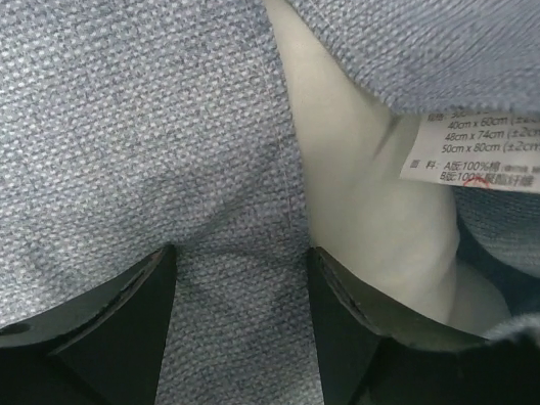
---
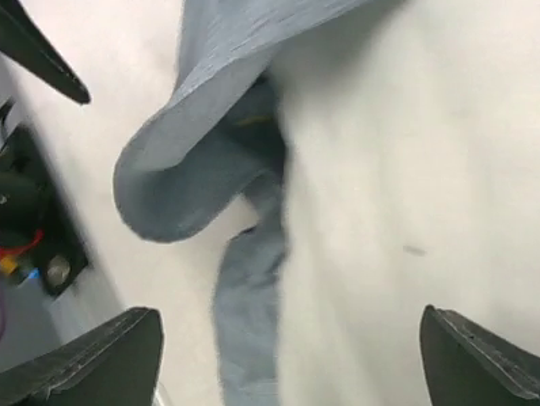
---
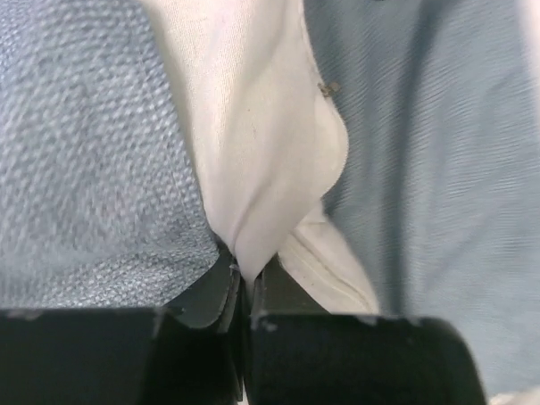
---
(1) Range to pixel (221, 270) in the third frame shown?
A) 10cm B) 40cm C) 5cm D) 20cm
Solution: A
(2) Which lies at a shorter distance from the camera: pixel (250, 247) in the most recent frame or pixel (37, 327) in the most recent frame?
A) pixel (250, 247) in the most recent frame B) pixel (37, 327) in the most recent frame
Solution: B
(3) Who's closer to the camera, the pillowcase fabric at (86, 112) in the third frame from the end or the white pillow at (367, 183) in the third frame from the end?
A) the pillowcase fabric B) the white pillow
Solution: A
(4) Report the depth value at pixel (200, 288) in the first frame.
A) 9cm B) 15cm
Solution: B
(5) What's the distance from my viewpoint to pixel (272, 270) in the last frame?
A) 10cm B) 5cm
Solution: A
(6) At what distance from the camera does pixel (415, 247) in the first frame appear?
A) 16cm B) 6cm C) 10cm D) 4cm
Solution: A
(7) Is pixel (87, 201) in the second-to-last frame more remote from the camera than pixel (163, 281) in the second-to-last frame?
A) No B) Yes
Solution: B
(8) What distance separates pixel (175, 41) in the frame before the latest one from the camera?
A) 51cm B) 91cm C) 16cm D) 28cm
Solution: A
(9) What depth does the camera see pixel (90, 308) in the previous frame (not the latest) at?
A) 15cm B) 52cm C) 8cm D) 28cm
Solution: B
